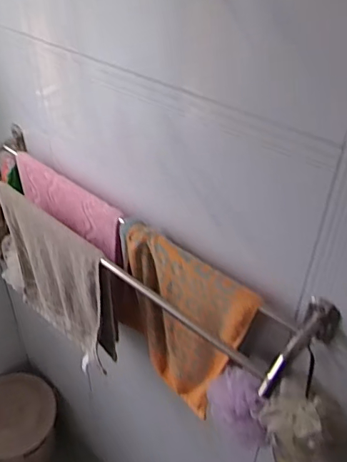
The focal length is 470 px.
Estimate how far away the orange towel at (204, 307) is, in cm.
86.6
